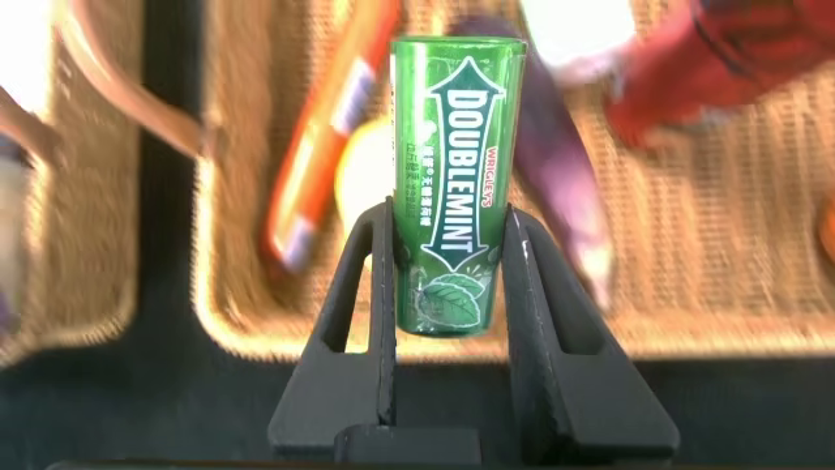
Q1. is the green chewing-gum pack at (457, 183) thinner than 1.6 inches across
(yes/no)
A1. Yes

